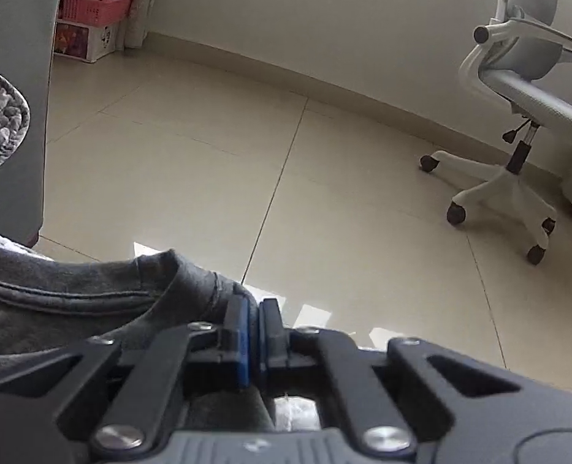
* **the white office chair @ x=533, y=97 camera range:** 1.12 m.
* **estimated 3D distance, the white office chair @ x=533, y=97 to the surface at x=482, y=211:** 0.45 m.
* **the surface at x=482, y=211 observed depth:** 1.45 m.
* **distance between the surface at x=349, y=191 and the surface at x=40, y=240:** 0.83 m.
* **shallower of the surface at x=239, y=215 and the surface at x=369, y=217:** The surface at x=239, y=215.
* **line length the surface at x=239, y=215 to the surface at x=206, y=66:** 1.06 m.
